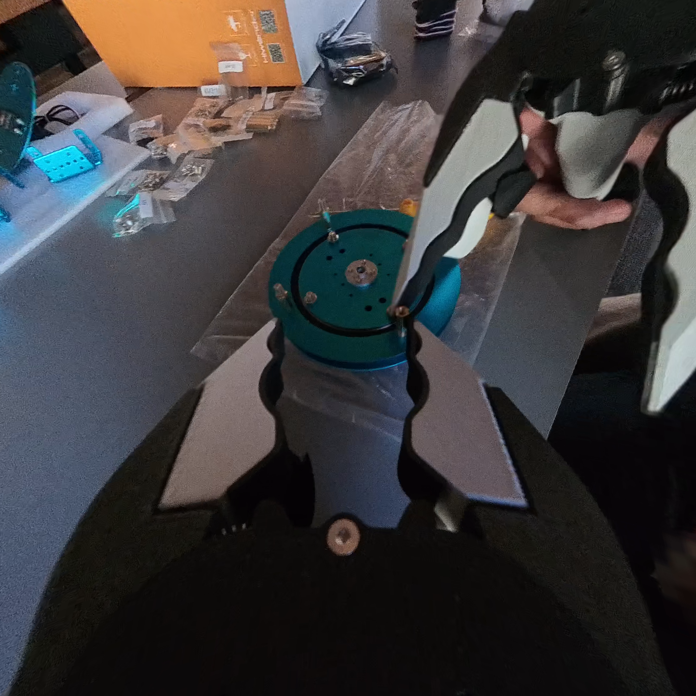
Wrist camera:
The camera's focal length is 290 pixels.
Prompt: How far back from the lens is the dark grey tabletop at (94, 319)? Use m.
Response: approximately 0.227 meters

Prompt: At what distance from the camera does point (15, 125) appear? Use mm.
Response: approximately 310 millimeters

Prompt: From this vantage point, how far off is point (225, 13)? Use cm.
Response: approximately 30.6 centimeters

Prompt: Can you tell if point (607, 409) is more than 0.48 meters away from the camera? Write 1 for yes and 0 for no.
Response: 0

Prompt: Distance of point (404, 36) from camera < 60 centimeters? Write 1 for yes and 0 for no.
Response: 1

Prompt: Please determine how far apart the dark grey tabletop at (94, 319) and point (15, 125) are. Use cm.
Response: approximately 27.7 centimeters

